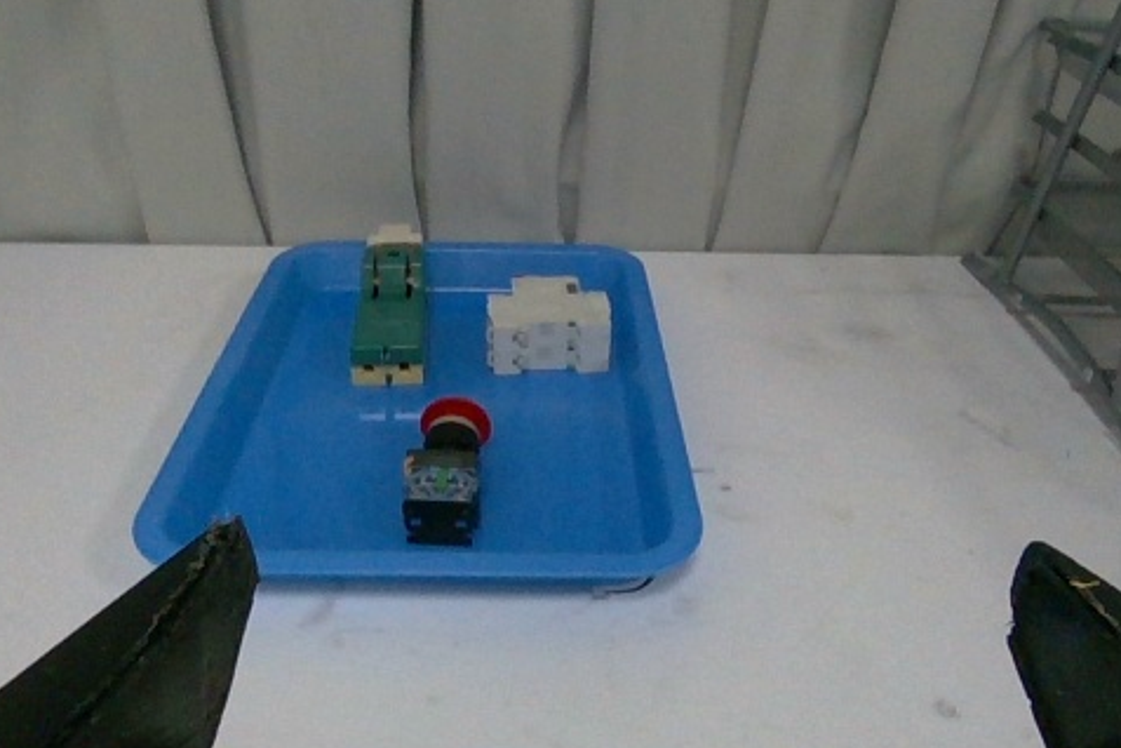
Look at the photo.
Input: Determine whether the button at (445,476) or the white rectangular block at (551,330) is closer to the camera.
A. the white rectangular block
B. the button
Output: B
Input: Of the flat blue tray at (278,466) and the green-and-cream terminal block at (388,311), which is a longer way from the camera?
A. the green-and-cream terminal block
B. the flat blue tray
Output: A
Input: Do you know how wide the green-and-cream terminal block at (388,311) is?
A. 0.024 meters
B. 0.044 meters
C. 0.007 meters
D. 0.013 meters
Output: B
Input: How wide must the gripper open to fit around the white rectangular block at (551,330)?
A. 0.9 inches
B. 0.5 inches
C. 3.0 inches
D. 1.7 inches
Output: C
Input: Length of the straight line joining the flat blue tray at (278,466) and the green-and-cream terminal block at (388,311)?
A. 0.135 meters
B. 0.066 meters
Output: A
